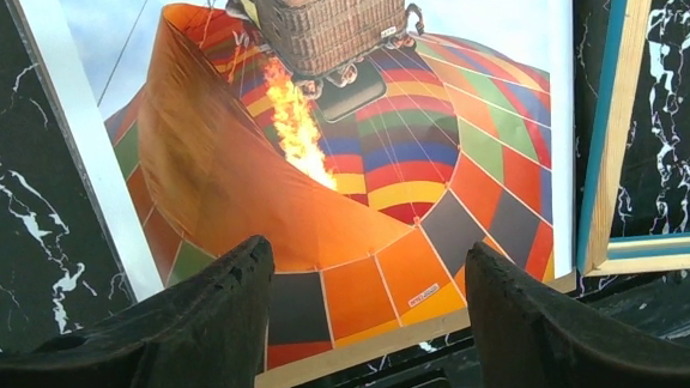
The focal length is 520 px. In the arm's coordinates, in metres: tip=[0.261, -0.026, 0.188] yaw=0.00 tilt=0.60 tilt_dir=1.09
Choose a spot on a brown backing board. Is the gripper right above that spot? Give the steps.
Brown backing board: at (404, 340)
Spot straight below the gripper: (284, 119)
Offset right in the image ≈ 0.077 m
Offset up in the image ≈ -0.170 m
Image right, in the arm's axes = (cos(yaw), sin(yaw)) = (cos(0.00), sin(0.00)) = (1.000, 0.000)
Image up, in the arm's axes = (-sin(yaw), cos(yaw)) = (0.000, 1.000)
Move = offset right × image right + offset up × image up = 0.077 × (1.000, 0.000) + (-0.170) × (0.000, 1.000) = (0.077, -0.170) m
Goal = tip + move = (0.261, -0.026) + (0.077, -0.170) = (0.338, -0.196) m
Length of the move = √(0.077² + (-0.170)²) = 0.187 m
Lined up (within 0.02 m)? 0.187 ≥ 0.02, so no
